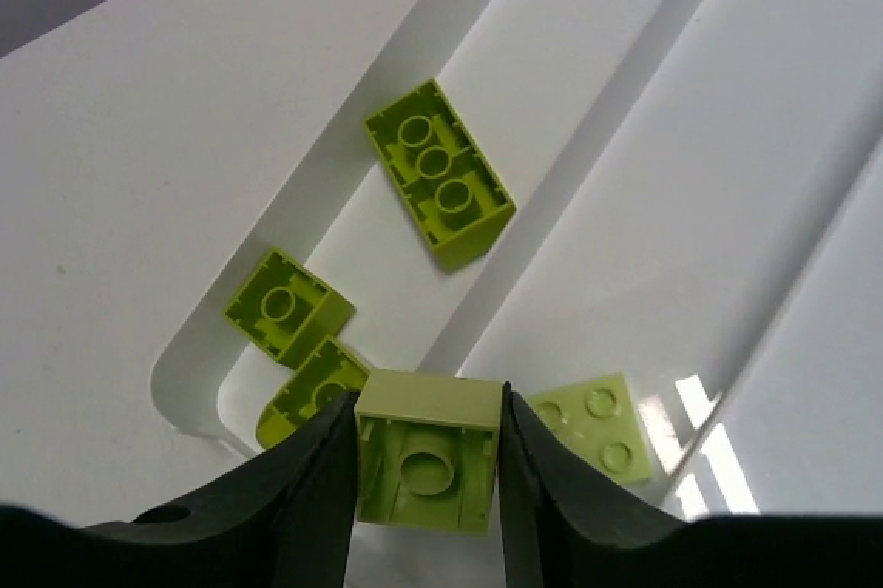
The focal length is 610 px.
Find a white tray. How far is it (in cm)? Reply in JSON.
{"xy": [680, 118], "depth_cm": 21.6}
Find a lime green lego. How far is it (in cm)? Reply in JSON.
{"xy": [460, 206], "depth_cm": 21.7}
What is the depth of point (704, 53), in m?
0.220
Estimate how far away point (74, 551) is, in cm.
4.1
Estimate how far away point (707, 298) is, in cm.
19.6
